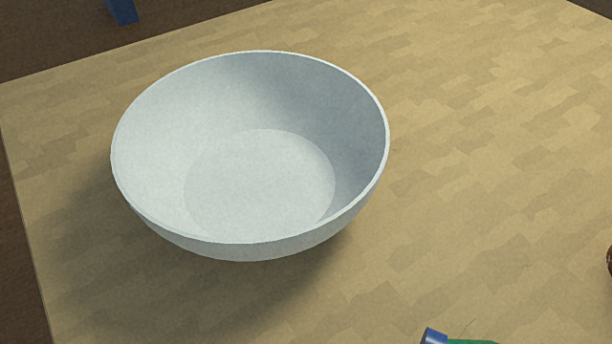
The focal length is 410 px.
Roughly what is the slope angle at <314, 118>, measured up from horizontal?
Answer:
roughly 47°
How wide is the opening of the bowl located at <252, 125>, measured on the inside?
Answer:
roughly 0.22m
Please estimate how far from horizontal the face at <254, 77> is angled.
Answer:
roughly 72°
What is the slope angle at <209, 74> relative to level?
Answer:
roughly 82°
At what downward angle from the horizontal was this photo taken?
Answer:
roughly 49°
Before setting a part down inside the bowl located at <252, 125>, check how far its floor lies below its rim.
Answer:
roughly 0.07m
